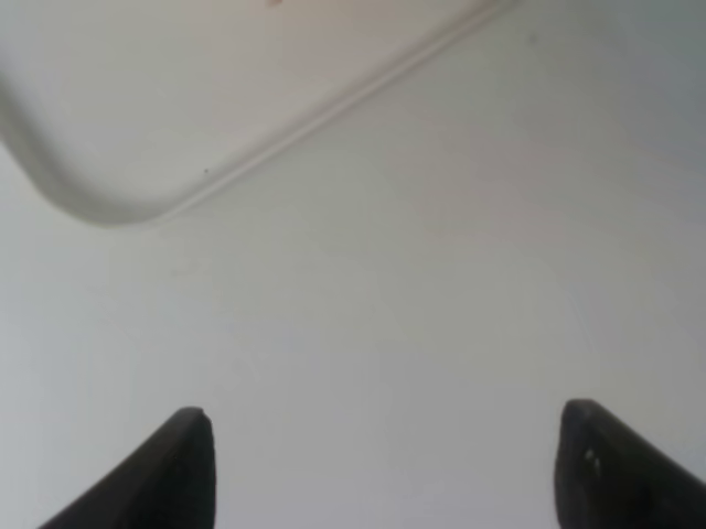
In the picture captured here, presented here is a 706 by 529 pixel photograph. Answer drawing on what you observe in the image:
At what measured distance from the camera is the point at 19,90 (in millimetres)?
240

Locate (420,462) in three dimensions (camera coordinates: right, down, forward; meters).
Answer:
(0.030, 0.087, 0.291)

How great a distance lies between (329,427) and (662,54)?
0.693ft

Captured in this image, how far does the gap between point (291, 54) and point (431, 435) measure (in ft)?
0.552

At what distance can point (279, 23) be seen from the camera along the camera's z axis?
25.6 cm

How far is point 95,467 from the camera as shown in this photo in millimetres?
263

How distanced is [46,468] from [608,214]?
25.2cm

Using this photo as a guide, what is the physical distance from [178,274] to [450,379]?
0.403 feet

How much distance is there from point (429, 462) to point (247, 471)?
7.8 centimetres

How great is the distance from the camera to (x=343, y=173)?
26.9 cm

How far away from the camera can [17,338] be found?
0.251m

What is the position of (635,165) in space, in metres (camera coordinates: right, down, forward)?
(0.123, -0.041, 0.294)

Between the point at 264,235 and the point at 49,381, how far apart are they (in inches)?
3.84

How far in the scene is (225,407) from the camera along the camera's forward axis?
270 millimetres

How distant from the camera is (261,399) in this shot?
0.273 meters

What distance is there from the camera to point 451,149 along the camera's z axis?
0.908 ft

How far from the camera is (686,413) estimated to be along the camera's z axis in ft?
1.036

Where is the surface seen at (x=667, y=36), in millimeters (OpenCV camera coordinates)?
(134, -95, 287)
